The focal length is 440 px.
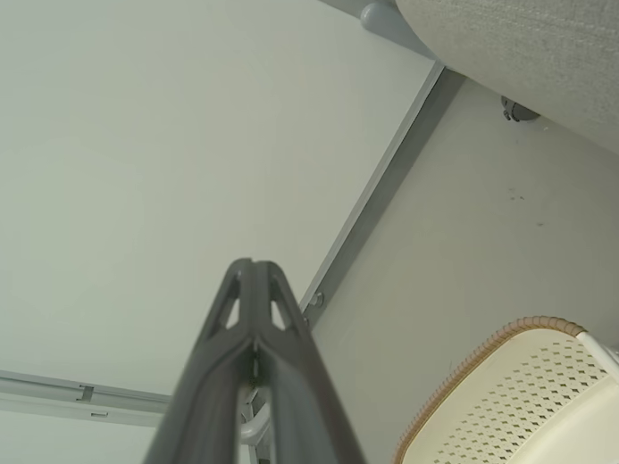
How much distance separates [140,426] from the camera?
932mm

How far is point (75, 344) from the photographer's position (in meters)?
0.92

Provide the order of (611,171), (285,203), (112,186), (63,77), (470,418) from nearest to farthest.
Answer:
(470,418) → (611,171) → (63,77) → (112,186) → (285,203)

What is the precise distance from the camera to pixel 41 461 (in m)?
0.77

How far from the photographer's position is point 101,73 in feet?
2.15

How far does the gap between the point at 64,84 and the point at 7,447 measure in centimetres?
70.0

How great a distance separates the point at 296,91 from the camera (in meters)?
0.75

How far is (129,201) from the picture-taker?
2.542 feet

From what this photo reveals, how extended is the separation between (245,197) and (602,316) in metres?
0.56

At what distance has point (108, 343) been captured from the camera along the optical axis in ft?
3.08

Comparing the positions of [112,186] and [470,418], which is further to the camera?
[112,186]

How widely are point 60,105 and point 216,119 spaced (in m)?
0.26

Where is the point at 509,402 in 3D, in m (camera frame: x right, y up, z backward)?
(0.210, -0.182, -0.499)

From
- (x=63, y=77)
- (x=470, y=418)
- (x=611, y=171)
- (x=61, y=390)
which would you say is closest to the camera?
(x=470, y=418)

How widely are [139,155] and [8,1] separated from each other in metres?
0.30

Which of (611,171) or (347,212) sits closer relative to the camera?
(611,171)

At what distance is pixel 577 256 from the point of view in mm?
564

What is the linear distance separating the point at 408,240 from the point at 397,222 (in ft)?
0.19

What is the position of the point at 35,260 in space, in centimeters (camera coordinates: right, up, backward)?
(-53.8, -5.6, -78.6)

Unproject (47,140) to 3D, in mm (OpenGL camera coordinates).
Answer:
(-442, 156, -683)

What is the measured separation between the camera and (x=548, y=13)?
0.26m

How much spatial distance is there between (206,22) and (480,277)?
56.1 cm

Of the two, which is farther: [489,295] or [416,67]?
[416,67]
